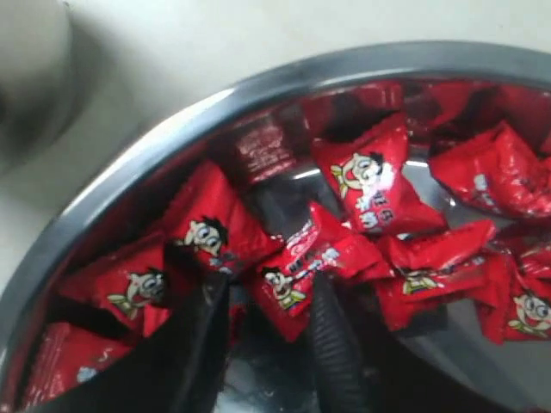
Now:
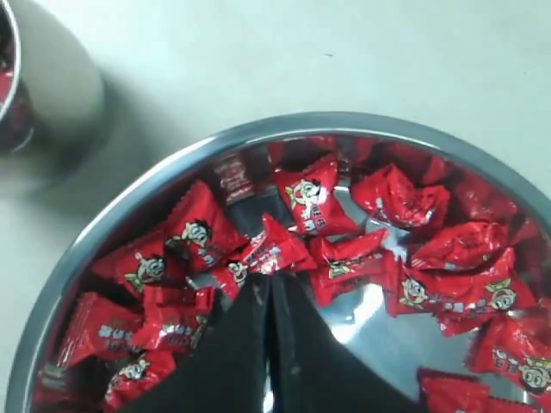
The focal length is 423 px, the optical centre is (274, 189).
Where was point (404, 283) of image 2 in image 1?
[518, 300]
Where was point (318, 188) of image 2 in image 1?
[379, 166]
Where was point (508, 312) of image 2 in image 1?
out of view
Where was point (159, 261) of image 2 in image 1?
[158, 276]
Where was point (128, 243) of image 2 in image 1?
[110, 252]
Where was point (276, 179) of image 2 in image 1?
[316, 154]
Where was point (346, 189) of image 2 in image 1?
[423, 165]
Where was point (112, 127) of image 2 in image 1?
[92, 90]
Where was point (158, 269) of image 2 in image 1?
[157, 288]
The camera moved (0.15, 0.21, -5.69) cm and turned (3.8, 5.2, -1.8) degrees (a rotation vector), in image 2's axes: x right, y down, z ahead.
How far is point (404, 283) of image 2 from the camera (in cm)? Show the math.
In image 1: (518, 300)
Lens distortion: small
Corrected for the turn = (518, 300) rotated by (-3.8, -5.2, 1.8) degrees = (470, 332)
Disparity in x = 470 − 404 = 66 px
Pixels from centre = 470 − 274 = 196 px
Depth = (focal length × move right − pixels from centre × move ahead) / disparity = (423 × 0.15 − 196 × (-5.69)) / 66 = (63.45 − (-1115.24)) / 66 = 1178.69 / 66 = 17.9 cm
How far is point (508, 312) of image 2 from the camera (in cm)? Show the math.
In image 1: out of view, so can't triangulate
Depth by eye ≈ 19.1 cm
